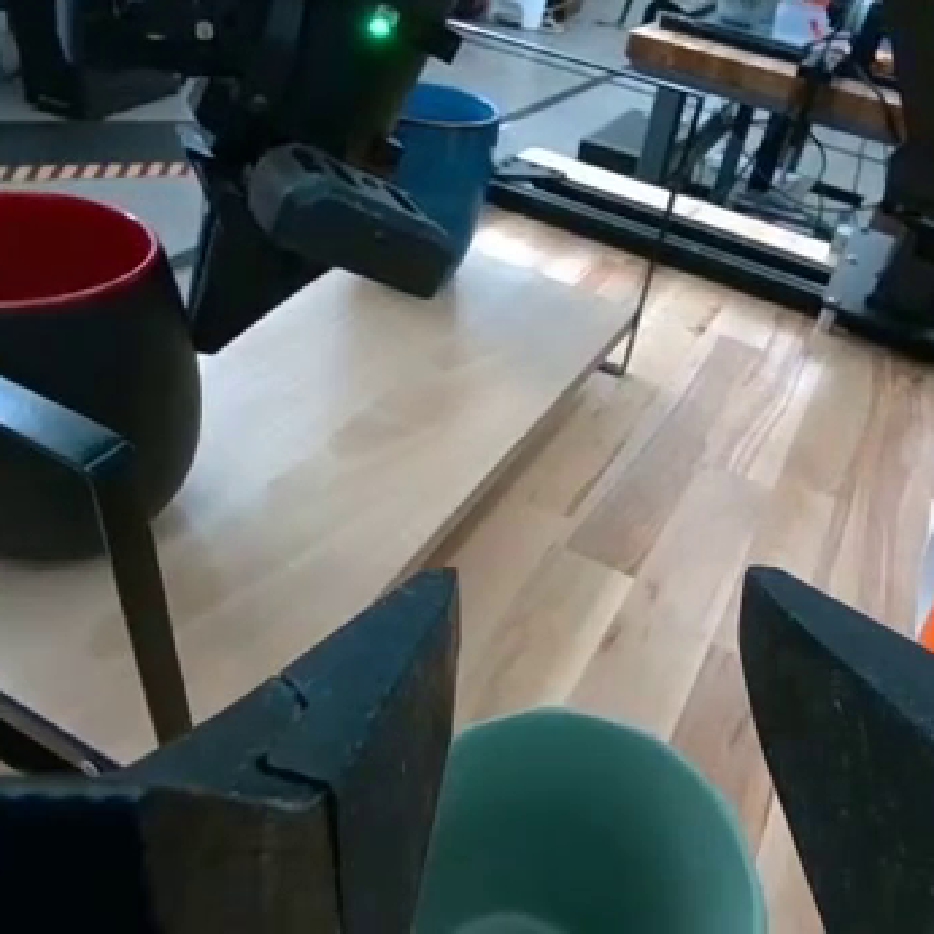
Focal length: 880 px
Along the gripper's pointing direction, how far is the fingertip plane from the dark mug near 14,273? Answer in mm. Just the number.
202
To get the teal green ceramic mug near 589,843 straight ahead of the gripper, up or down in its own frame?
down
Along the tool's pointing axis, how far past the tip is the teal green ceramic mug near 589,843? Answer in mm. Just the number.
93
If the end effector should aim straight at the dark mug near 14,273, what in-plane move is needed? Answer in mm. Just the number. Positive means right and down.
(-187, -13)
